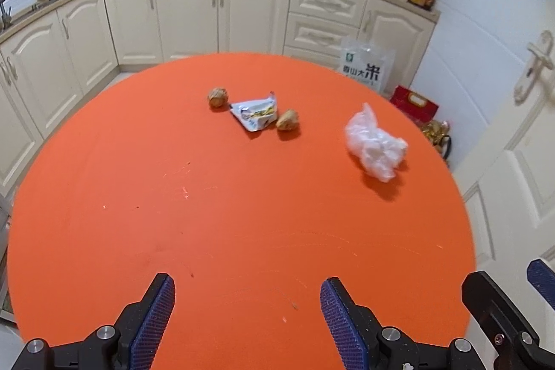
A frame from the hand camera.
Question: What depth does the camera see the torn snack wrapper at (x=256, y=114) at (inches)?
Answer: It's about 13.1in away.

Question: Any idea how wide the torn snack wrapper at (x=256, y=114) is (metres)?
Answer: Approximately 0.054m.

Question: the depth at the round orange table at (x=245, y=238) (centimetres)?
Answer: I'd say 24.7cm.

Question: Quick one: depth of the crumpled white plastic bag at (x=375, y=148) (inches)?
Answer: Roughly 10.4in from the viewpoint.

